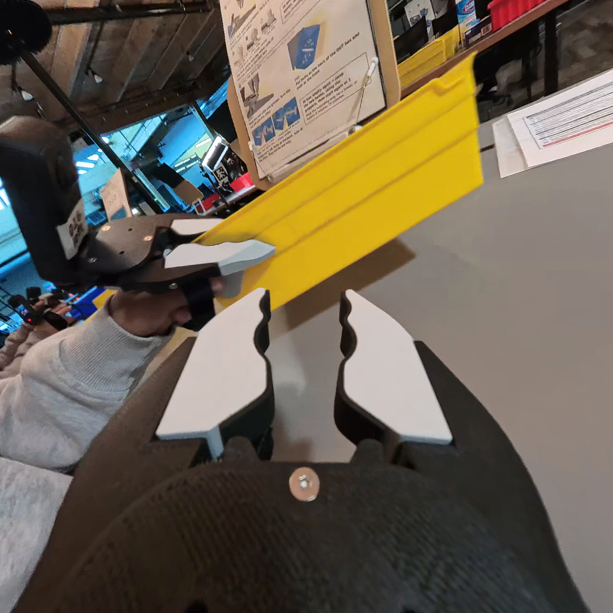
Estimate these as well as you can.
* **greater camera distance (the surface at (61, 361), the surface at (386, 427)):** surface at (61, 361)
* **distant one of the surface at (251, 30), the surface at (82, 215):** surface at (251, 30)
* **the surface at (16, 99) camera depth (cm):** 404.2
